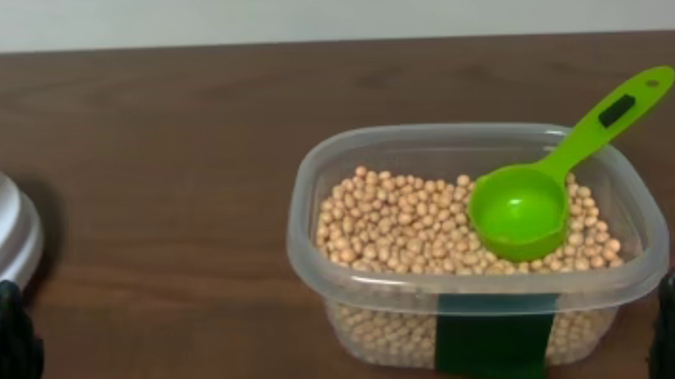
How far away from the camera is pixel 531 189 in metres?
0.292

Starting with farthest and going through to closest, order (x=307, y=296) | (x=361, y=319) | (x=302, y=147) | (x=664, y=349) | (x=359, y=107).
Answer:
(x=359, y=107) > (x=302, y=147) > (x=307, y=296) > (x=361, y=319) > (x=664, y=349)

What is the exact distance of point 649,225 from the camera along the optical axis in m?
0.261

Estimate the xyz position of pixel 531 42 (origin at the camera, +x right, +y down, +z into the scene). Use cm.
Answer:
(18.0, -13.7, 56.7)

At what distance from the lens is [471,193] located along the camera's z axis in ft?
0.963

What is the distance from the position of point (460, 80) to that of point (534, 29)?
141mm

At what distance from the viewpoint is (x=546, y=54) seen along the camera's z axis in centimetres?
54.6

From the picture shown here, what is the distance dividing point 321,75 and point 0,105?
288mm

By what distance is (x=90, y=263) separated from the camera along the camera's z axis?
36.8 cm

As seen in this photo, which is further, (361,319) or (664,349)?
(361,319)

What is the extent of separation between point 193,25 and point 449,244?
16.39 inches

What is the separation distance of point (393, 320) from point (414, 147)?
0.098 metres

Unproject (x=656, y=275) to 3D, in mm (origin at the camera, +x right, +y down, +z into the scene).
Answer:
(124, 33, 244)

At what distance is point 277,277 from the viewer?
13.66 inches

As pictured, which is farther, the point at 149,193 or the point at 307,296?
the point at 149,193

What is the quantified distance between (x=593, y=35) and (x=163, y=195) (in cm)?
41.8

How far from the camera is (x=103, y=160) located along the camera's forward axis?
45.5 cm

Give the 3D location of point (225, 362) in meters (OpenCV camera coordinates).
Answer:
(-0.053, 0.082, 0.304)

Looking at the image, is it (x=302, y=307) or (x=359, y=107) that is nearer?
(x=302, y=307)

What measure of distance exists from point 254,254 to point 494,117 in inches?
8.43

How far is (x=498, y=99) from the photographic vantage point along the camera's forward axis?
1.588ft

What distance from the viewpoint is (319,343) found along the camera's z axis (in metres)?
0.309

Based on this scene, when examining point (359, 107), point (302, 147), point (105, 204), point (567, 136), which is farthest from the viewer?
point (359, 107)
